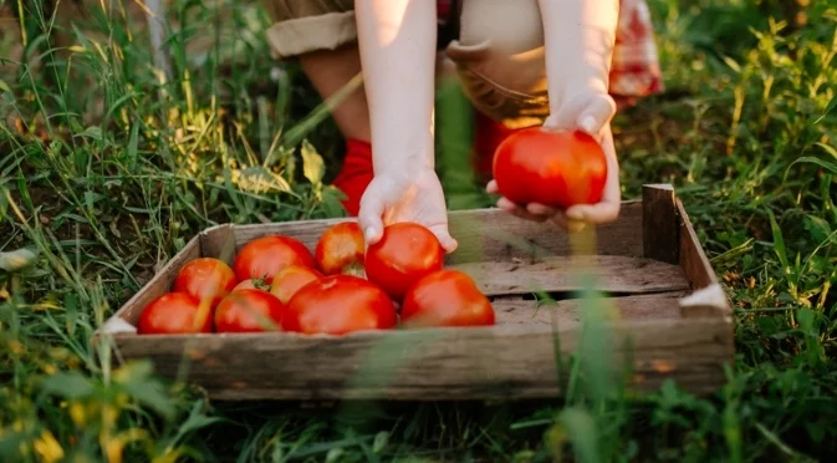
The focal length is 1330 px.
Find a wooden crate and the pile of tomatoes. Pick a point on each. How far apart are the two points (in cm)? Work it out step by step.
Wooden crate: at (474, 355), depth ≈ 103.4 cm
Pile of tomatoes: at (321, 286), depth ≈ 111.5 cm
Offset across the image ≈ 13.5 cm
Depth offset = 111.5 - 103.4 = 8.1 cm
Distance = sqrt(offset across the image^2 + depth offset^2) = sqrt(13.5^2 + 8.1^2) = 15.7 cm
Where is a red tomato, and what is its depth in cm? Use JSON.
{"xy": [550, 168], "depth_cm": 110.8}
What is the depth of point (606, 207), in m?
1.143
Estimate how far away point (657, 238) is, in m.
1.293
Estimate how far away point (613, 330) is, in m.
1.017
